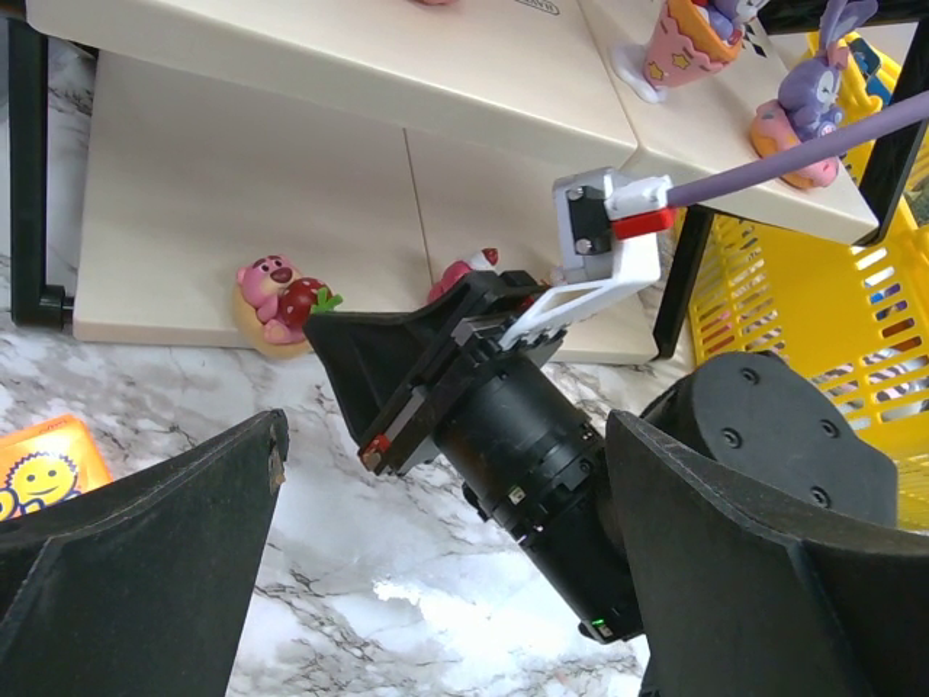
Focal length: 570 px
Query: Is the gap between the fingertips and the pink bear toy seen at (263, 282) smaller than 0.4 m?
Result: Yes.
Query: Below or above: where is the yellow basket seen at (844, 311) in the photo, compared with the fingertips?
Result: In the photo, the yellow basket seen at (844, 311) is above the fingertips.
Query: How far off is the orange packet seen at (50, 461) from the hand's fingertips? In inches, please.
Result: 10.2 in from the fingertips.
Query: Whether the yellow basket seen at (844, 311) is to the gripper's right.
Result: Yes.
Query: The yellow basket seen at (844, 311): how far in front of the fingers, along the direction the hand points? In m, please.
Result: That'd be 0.233 m.
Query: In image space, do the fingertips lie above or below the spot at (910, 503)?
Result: In the 2D image, the fingertips are above the spot at (910, 503).
